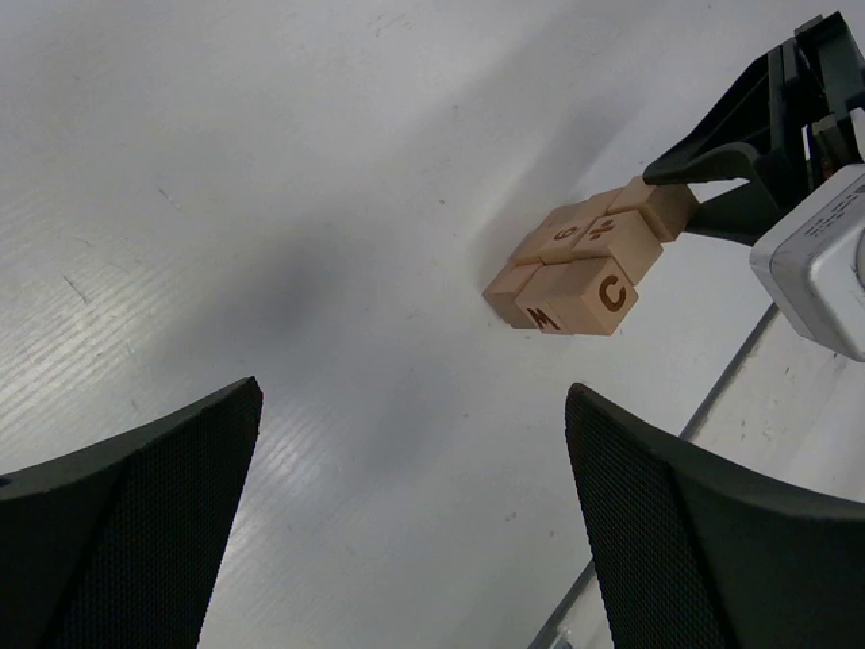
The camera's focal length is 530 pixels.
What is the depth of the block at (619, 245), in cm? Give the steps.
True size ≈ 3.9 cm
Edge pixels: (594, 223), (647, 269)
Apparent size = √((647 - 594)² + (269 - 223)²) = 70 px
Depth = focal length · true size / apparent size = 530 · 3.9 / 70 = 29.5 cm
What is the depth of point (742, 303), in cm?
47.3
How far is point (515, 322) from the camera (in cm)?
34.8
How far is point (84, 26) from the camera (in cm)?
26.1
